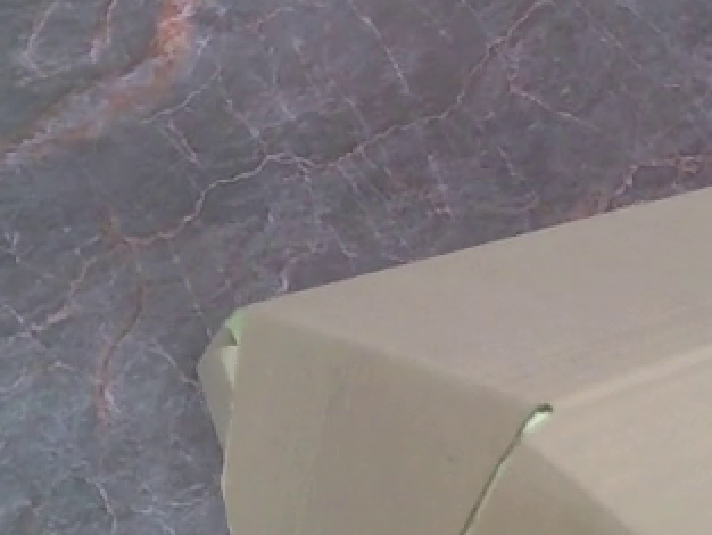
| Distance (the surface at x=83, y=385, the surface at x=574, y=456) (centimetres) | 14 |
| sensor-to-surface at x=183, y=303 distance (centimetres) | 20 |
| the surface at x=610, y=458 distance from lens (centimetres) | 7 |
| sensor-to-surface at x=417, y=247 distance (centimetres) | 22 |
